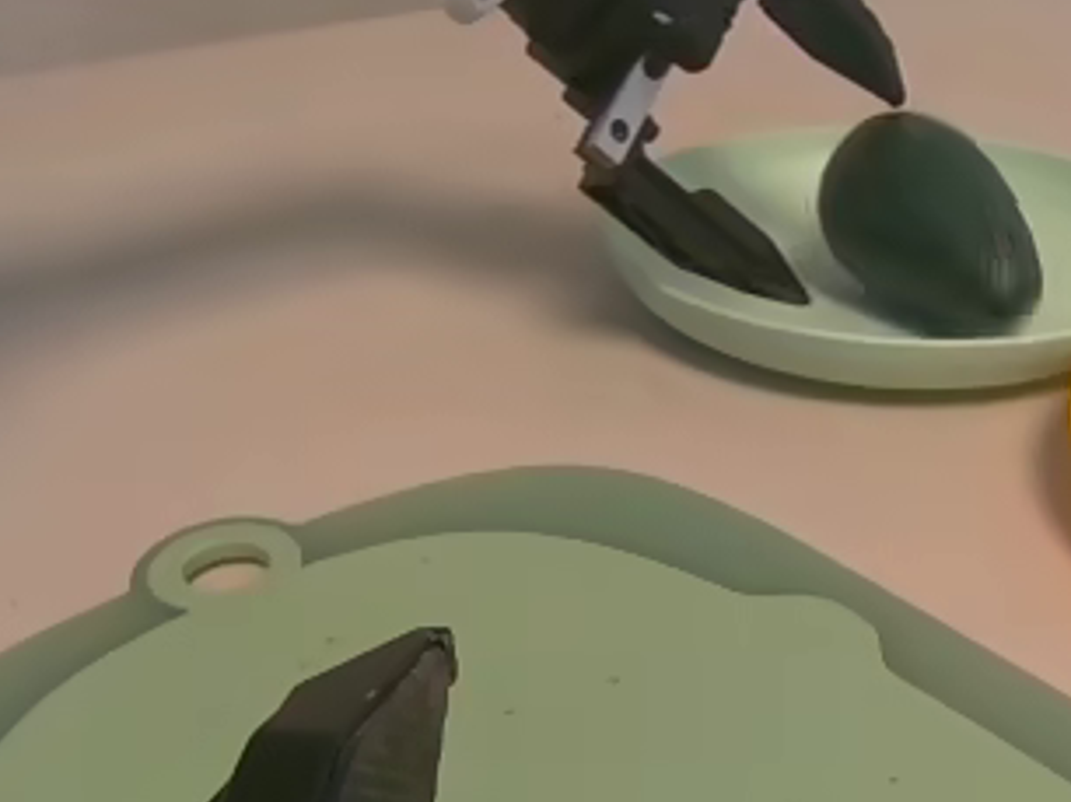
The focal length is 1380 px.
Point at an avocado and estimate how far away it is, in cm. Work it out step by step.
Location: (918, 211)
Edge pixels: (861, 284), (1002, 175)
Span in pixels = √((1002 − 861)² + (284 − 175)²) = 178 px
Real span ≈ 5.0 cm
Depth = focal length × real span / span in pixels = 1380 × 5.0 / 178 = 38.8 cm
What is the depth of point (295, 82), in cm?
59.6
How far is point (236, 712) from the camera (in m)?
0.264
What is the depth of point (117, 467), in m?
0.336
